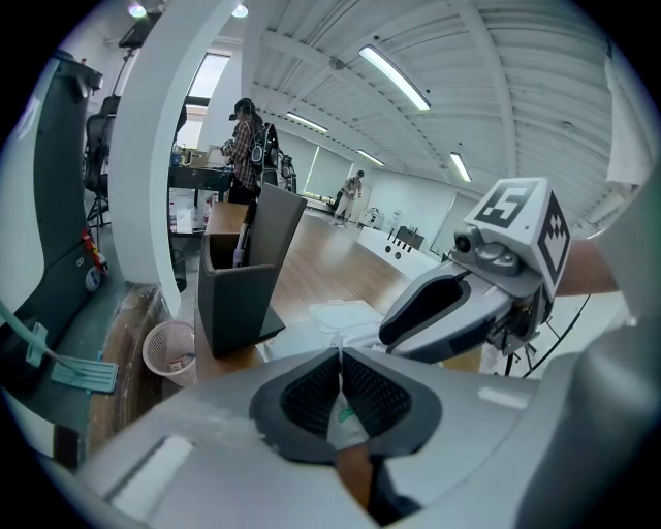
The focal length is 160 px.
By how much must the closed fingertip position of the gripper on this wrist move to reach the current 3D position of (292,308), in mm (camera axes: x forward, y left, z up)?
(117, 70, -7)

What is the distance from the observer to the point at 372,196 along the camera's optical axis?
17.371 ft

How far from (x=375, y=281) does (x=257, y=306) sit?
0.335 metres

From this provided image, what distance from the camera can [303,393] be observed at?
0.067 meters

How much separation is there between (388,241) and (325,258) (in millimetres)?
1999

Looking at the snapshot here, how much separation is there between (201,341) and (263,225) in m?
0.146

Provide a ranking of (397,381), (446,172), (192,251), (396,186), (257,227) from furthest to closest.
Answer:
(396,186)
(446,172)
(192,251)
(257,227)
(397,381)

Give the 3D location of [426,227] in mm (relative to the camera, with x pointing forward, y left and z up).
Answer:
(4215, -2746, 1209)

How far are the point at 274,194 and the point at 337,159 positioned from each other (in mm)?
5890

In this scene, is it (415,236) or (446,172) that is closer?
(446,172)

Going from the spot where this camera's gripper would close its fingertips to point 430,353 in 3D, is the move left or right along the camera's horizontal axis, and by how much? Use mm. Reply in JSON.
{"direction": "right", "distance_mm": 61}

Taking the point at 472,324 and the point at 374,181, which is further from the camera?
the point at 374,181

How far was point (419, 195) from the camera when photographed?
13.793 ft

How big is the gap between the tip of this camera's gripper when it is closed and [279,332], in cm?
10.8

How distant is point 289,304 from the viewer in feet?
0.763

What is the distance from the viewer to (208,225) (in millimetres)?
364

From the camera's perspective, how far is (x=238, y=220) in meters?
0.466

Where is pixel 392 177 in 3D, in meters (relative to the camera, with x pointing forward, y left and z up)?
(4.683, -1.990, 3.090)

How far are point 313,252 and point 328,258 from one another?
48 millimetres

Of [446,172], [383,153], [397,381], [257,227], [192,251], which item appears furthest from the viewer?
[383,153]

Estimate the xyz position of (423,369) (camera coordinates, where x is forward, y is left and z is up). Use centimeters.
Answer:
(6.6, -4.6, -5.2)

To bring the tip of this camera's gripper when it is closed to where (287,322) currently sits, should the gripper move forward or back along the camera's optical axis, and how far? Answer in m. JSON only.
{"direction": "forward", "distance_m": 0.090}

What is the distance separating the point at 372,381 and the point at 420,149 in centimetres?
410.2

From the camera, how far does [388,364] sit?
76mm

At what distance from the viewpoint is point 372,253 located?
65.0 cm

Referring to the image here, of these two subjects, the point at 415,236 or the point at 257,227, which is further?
the point at 415,236

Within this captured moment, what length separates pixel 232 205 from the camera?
0.613 m
